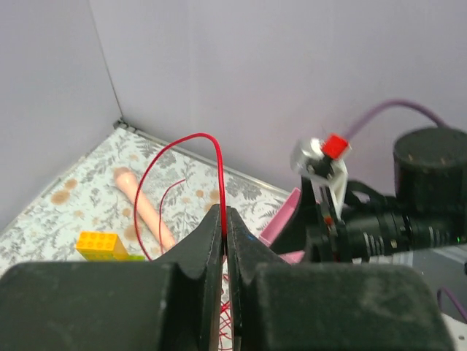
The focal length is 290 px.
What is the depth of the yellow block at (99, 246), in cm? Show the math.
Real size ≈ 7.8 cm
Edge pixels: (76, 246), (123, 246)
Size in the image = 123 − 76 = 47 px
Depth = focal length × real size / size in the image = 290 × 7.8 / 47 = 48.1 cm
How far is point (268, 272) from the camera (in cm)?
3.4
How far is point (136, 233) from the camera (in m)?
0.614
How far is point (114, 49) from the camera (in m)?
0.660
